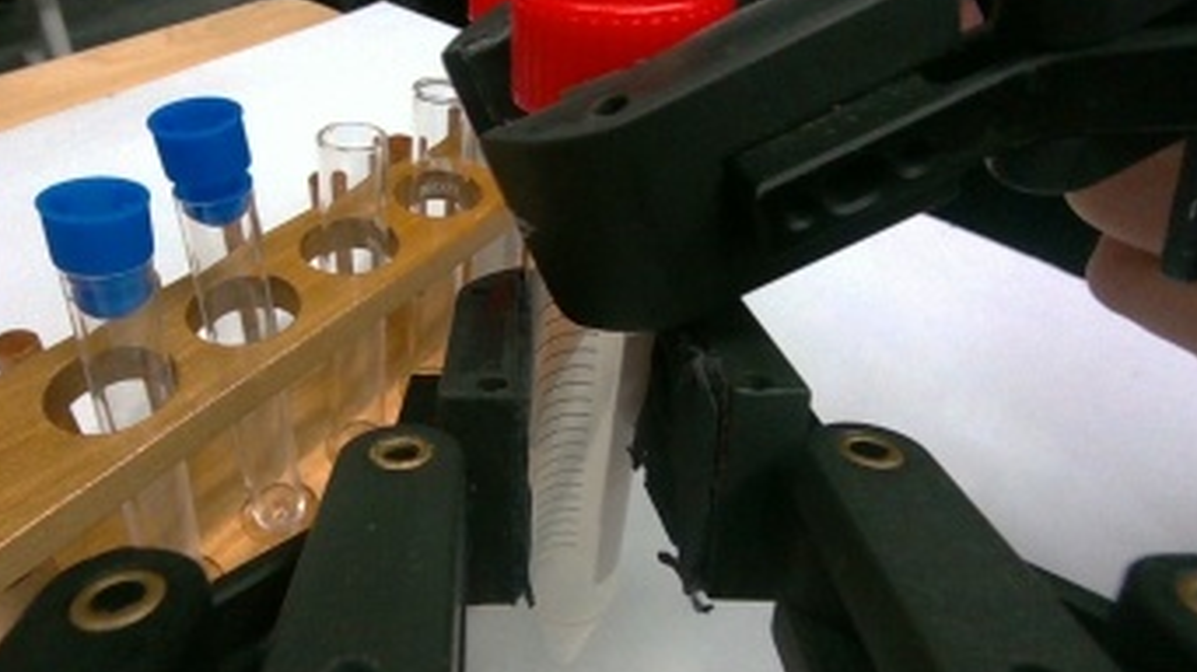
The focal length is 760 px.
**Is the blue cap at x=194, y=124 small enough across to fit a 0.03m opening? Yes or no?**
yes

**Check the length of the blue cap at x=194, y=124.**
0.023m

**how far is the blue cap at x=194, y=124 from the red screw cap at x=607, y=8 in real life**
0.095m

